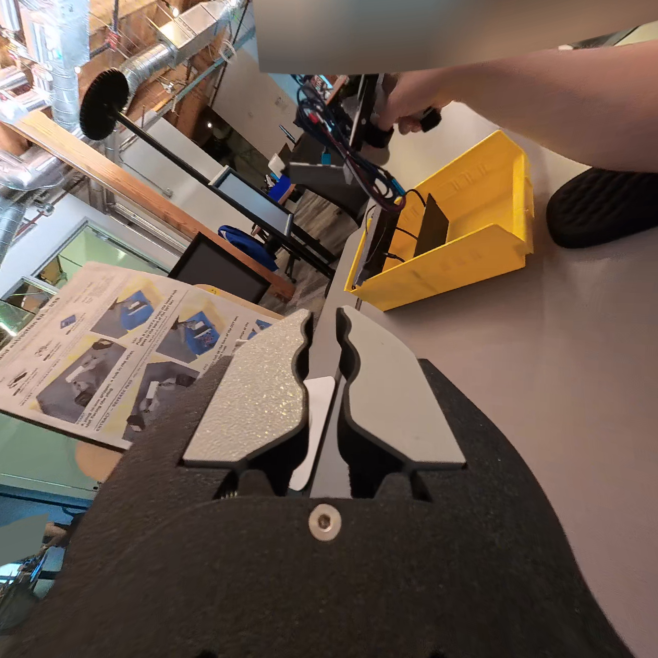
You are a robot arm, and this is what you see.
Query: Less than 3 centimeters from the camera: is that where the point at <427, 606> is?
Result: nope
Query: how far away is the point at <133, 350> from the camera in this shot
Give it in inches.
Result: The depth is 17.8 inches.
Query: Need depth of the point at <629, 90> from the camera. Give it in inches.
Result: Its depth is about 9.6 inches.
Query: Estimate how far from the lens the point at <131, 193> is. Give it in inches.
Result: Around 101.3 inches.
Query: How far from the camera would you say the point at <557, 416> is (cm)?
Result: About 27.4 centimeters from the camera.
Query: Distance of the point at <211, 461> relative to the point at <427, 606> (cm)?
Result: 4.8 centimeters
